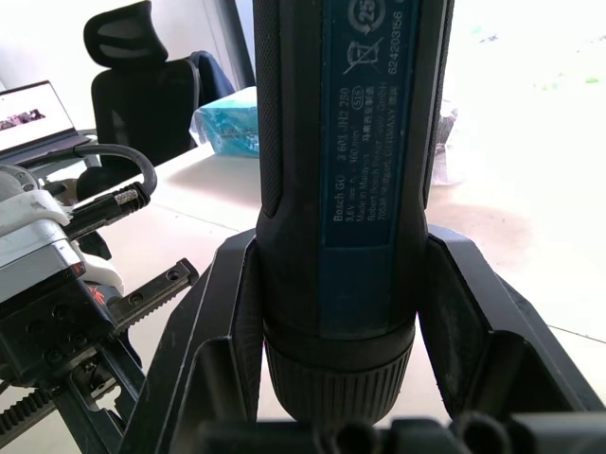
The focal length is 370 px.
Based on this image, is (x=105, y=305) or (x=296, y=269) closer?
(x=296, y=269)

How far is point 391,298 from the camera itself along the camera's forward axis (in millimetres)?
75

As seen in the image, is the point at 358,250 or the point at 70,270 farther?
the point at 70,270

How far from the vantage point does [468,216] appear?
1.148 ft

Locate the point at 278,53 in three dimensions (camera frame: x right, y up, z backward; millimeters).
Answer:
(-4, 28, -61)

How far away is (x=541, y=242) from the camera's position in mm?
292

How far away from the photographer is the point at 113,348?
0.504 ft

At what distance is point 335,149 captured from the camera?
63 millimetres

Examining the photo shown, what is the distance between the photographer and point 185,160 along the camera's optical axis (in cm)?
70.9

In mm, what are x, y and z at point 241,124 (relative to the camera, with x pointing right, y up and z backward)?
(-102, 167, -615)

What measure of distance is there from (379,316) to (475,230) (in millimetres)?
288

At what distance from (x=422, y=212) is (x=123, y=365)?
141mm

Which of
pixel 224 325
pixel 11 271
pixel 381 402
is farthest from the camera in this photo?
pixel 11 271

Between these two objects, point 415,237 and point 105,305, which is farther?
point 105,305

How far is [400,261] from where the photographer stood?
0.07m

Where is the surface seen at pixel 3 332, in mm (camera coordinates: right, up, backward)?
(-108, -39, -131)

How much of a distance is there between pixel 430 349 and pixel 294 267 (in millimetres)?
36

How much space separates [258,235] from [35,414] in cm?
12.1

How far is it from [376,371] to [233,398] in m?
0.03

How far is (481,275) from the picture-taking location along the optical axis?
66 millimetres

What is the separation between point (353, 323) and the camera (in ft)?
0.25

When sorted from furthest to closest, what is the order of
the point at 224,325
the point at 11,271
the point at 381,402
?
the point at 11,271 > the point at 381,402 > the point at 224,325

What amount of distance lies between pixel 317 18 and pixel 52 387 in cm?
15.9
